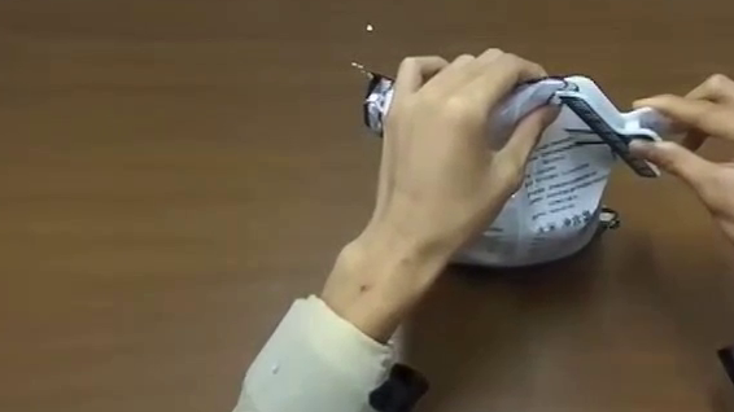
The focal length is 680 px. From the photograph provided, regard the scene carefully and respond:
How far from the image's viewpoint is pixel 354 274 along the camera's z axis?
0.383 meters

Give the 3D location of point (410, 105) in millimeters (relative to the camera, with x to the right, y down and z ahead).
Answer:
(25, -57, 386)

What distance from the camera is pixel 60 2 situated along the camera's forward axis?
32.60 inches

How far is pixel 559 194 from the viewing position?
1.459 ft

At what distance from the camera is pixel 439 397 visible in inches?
20.01

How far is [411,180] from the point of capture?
1.228 feet

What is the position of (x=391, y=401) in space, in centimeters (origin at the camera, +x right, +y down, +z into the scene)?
(1.5, 10.6, 39.5)

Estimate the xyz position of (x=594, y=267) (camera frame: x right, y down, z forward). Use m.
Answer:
(0.188, 0.052, 0.551)

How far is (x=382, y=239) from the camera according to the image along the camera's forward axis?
1.250 ft

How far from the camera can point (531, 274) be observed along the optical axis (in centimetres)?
55.6

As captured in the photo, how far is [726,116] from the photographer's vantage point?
1.227 feet

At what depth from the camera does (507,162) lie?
1.262 feet

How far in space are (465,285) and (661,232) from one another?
176 millimetres
